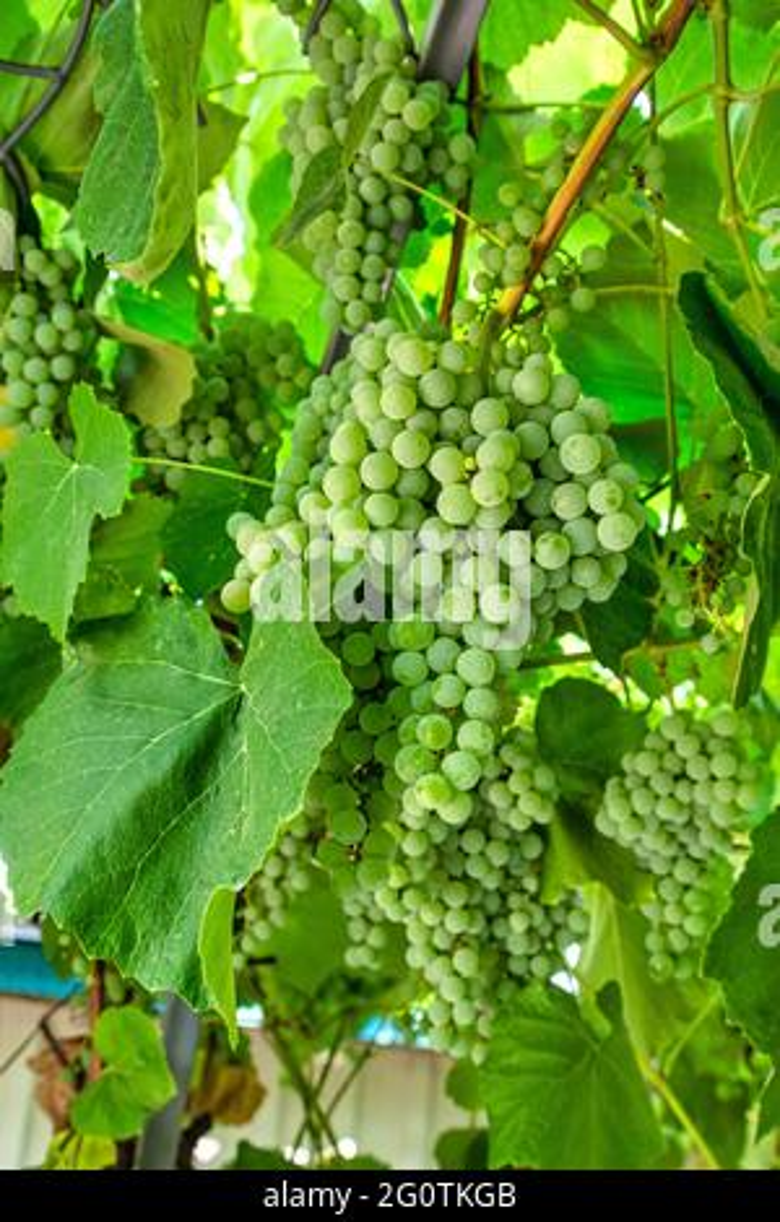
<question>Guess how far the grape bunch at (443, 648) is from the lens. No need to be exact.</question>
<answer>73 centimeters</answer>
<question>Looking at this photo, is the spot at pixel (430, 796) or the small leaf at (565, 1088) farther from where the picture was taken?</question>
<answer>the small leaf at (565, 1088)</answer>
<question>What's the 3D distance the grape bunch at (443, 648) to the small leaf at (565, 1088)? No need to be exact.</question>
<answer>40 centimeters</answer>
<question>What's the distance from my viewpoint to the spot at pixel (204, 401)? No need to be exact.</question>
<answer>95 centimeters</answer>
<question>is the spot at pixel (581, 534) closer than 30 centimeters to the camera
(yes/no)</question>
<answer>no</answer>
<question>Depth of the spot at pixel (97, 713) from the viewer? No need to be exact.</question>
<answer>78 centimeters</answer>
